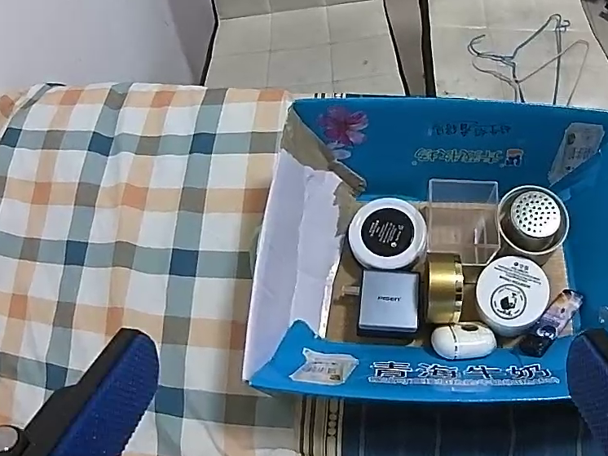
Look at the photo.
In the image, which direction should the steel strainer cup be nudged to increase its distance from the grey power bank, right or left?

Right.

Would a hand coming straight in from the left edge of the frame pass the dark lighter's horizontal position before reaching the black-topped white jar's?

No.

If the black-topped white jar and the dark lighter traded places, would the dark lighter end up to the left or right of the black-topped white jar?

Left.

